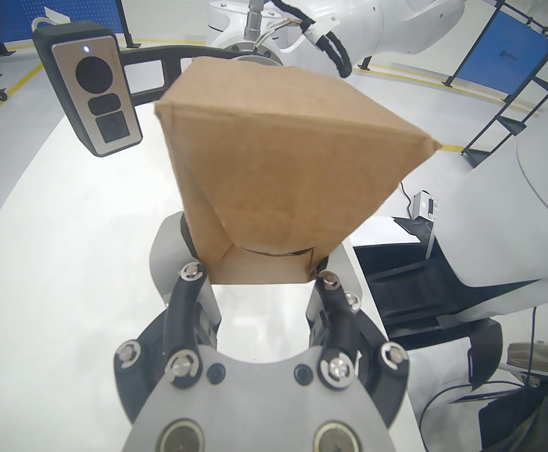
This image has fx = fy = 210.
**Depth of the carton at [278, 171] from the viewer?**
Approximately 6.0 centimeters

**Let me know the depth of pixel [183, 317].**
Approximately 7.2 centimeters

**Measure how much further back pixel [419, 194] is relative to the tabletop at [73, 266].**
Approximately 104.3 centimeters

